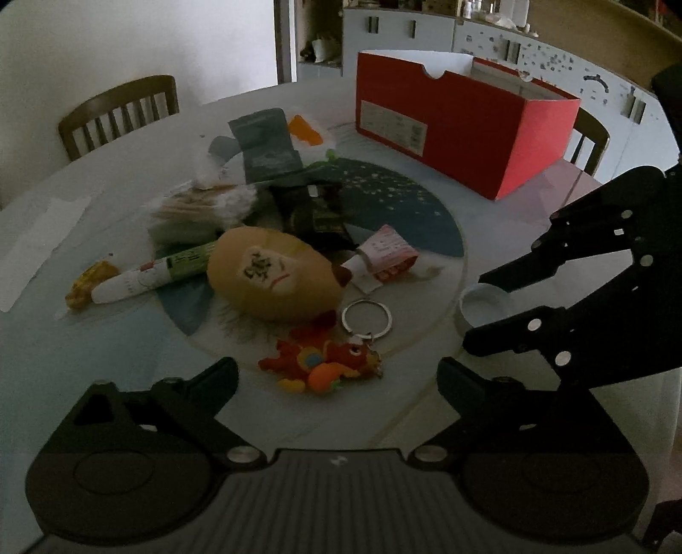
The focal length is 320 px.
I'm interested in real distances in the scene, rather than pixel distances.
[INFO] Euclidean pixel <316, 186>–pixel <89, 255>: 8.5in
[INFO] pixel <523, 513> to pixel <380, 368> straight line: 4.9in
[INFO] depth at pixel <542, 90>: 14.1in
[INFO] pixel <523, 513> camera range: 1.5in
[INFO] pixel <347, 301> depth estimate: 7.8in
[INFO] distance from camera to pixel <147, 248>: 9.0in
